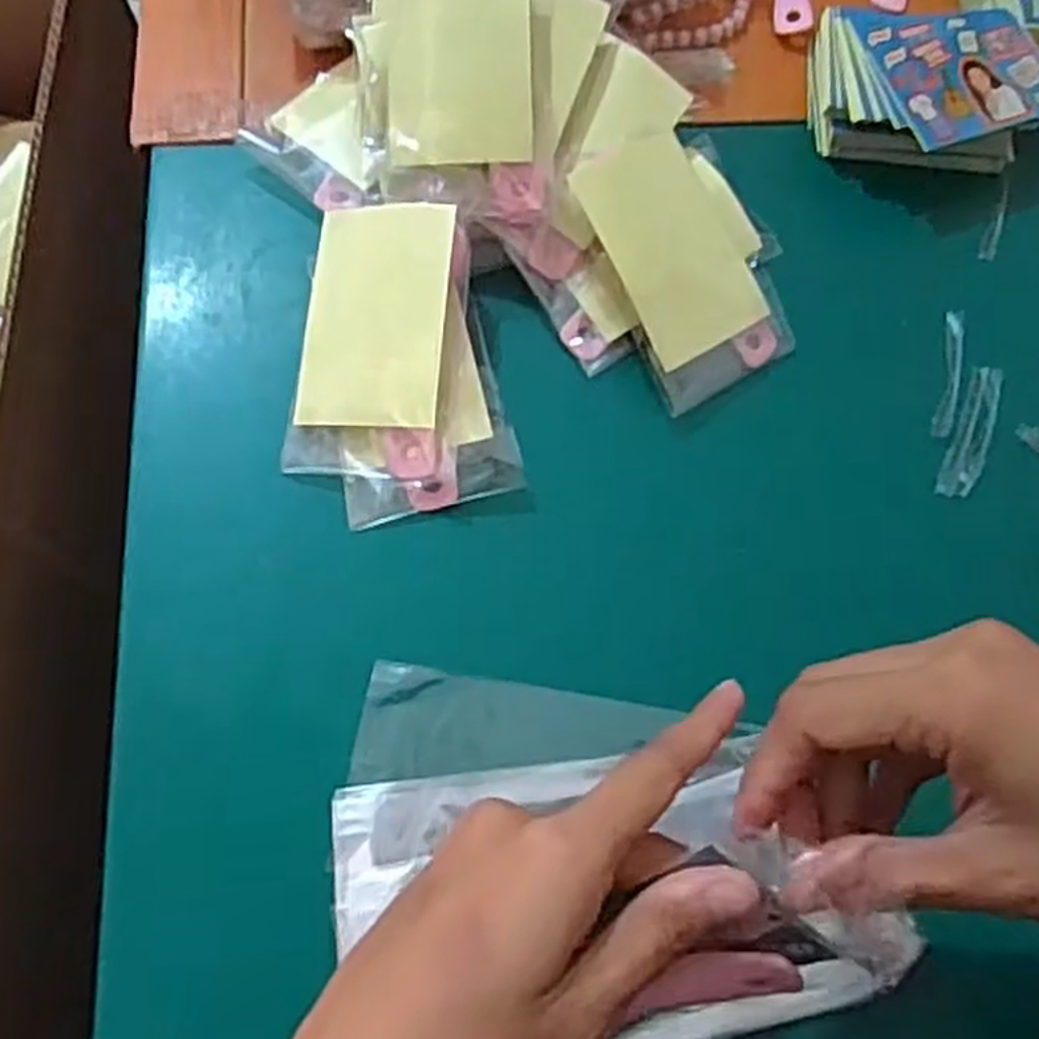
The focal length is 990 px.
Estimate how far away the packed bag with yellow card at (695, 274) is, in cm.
43.0
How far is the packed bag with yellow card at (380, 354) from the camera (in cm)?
40.2
